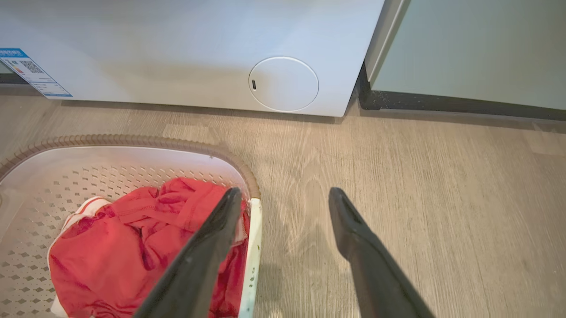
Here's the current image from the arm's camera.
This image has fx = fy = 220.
Input: Given 80 cm, is the spot at 39,81 nearer the camera than that?
Output: Yes.
Input: Report the point-to-point distance between the pale green wall panel located at 477,48 and the spot at 41,69. (Unit: cm) Reply in plain English.
Output: Approximately 68.5 cm.
Input: Tell me which of the spot at 224,119 and the pale green wall panel located at 477,48 is more distant from the lens. Reply in plain English.
Output: The farther one is the spot at 224,119.
Input: What's the z-distance of the round cover located at 284,83 from the camera (cm)? Reply in plain English.
Output: Somewhere near 33.9 cm.
Input: Depth-wise, which is further back, the spot at 39,206 or the spot at 41,69? Reply in plain English.
Output: The spot at 41,69, by depth.
Input: I want to know how far the spot at 474,144 is from the camera. (Unit: cm) Reply in plain English.
Output: Somewhere near 41.1 cm.
